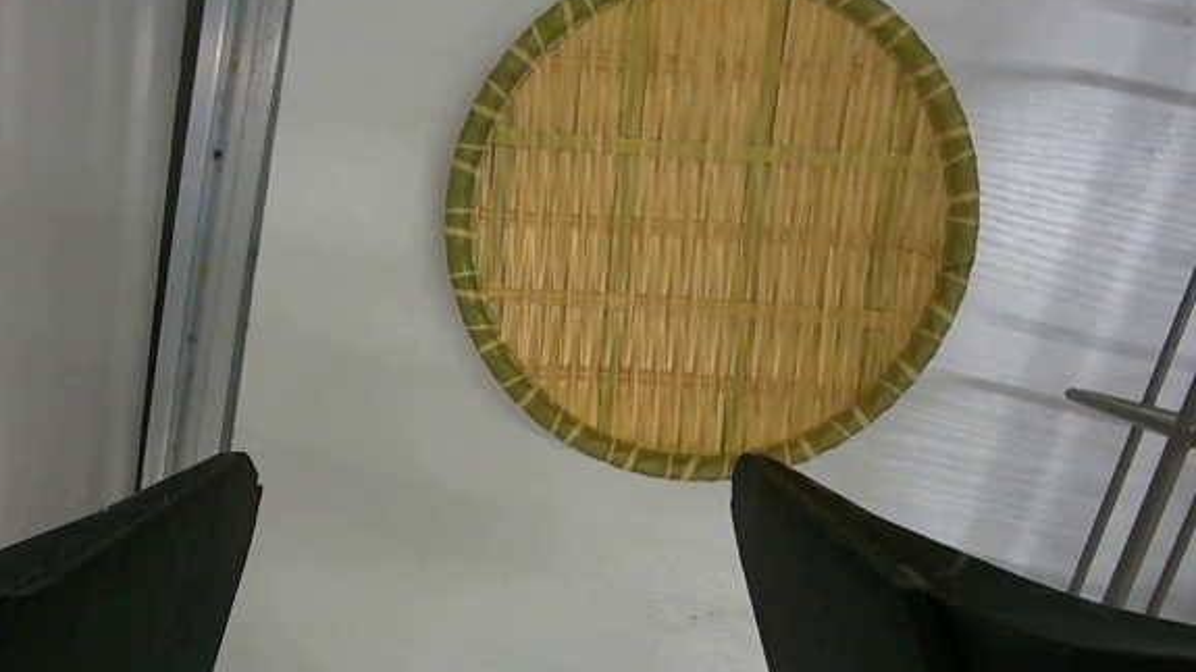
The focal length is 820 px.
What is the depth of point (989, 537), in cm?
30.4
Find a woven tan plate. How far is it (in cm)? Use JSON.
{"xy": [712, 194], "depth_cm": 28.4}
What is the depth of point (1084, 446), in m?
0.294
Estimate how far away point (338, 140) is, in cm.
30.4
